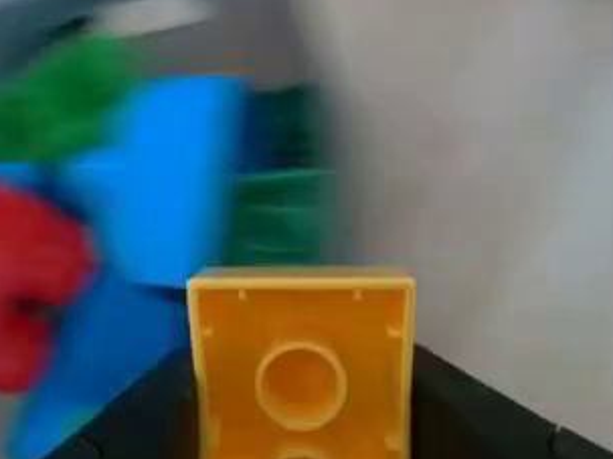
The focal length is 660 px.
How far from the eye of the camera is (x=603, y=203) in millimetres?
220

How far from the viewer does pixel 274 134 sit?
0.200m

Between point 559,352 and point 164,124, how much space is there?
14.2cm

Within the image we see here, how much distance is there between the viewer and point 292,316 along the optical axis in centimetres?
9.0

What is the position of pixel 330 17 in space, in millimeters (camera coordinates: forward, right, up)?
(262, 8, 83)

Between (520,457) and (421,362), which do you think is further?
(421,362)

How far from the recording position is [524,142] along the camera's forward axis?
0.759 ft

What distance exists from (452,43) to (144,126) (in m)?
0.118

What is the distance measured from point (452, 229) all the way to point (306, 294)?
0.151 meters

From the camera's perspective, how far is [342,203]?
9.67 inches

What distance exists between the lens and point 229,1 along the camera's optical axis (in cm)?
19.1

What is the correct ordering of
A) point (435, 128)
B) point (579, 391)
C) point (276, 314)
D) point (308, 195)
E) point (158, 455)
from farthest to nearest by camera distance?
point (435, 128) > point (579, 391) > point (308, 195) > point (276, 314) > point (158, 455)

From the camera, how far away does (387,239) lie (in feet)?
0.780

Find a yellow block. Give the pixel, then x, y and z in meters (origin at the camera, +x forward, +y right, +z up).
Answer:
(298, 350), at (0.090, -0.001, -0.017)

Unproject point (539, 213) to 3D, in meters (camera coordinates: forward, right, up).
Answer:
(0.225, 0.075, 0.005)

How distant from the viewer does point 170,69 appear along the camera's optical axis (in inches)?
8.11

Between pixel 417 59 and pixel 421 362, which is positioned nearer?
pixel 421 362

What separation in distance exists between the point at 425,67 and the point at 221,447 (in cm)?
18.7
